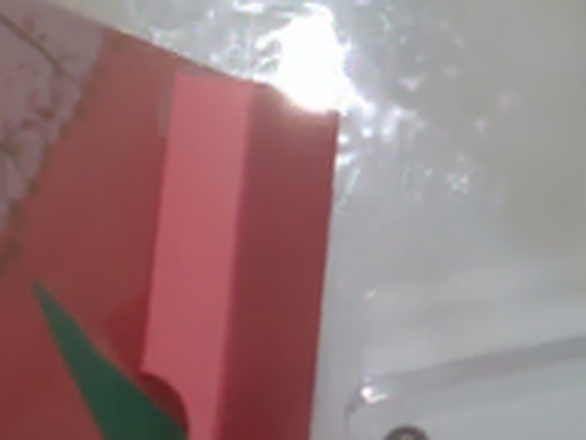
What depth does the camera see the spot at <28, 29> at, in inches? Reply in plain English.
Relative to the camera, the spot at <28, 29> sits at a depth of 9.3 in.

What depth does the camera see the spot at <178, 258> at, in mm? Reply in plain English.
Along the camera's viewing axis, the spot at <178, 258> is 267 mm out.

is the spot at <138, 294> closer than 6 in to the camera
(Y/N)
N.

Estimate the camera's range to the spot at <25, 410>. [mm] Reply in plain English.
Seen from the camera, the spot at <25, 410> lies at a depth of 239 mm.

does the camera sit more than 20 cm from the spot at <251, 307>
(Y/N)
Y.

